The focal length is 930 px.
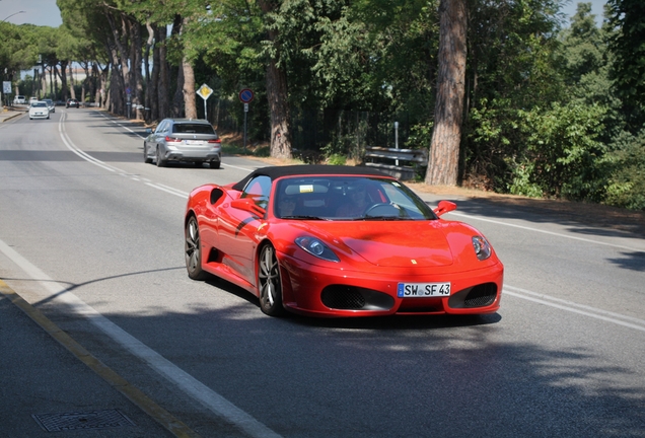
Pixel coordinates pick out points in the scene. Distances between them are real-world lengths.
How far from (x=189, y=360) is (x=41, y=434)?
1.78 meters

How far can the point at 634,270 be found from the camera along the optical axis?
11266 millimetres

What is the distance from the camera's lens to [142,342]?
6.96 m

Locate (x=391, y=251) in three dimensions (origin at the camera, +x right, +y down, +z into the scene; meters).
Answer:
(0.57, 0.27, 7.58)

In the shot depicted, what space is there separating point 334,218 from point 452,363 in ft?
7.72

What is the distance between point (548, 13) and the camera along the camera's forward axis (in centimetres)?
2722

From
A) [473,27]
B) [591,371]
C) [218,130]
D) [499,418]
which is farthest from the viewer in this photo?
[218,130]

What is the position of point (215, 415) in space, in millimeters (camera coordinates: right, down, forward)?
(-592, 1086, 5129)

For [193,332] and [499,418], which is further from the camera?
[193,332]

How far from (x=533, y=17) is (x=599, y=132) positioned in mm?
4474

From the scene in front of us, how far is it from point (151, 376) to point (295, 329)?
5.95 ft

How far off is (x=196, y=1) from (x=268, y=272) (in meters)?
33.0

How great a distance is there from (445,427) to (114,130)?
58.5 meters

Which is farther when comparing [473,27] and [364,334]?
[473,27]

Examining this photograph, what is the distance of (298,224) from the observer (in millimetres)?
8047

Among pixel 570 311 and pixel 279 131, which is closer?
pixel 570 311

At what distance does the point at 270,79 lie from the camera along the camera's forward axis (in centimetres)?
3844

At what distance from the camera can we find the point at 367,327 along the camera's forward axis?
301 inches

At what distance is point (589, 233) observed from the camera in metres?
15.2

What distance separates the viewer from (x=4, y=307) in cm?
807

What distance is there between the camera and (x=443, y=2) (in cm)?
2466

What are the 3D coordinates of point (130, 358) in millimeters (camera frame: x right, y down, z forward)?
(-1335, 969, 6438)

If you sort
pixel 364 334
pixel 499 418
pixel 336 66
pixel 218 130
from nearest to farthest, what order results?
1. pixel 499 418
2. pixel 364 334
3. pixel 336 66
4. pixel 218 130
